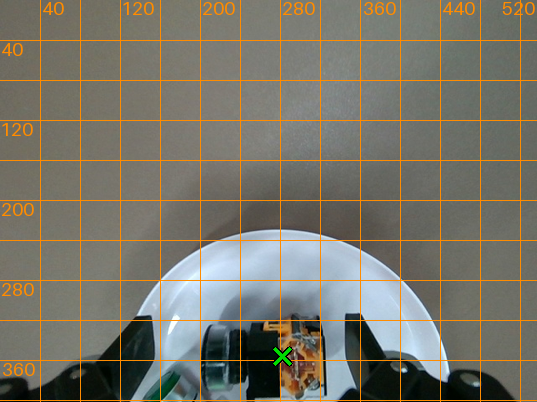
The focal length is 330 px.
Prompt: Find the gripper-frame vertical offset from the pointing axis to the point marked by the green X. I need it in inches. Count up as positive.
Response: -1

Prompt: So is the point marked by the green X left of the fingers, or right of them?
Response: right

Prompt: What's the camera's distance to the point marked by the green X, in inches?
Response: 7

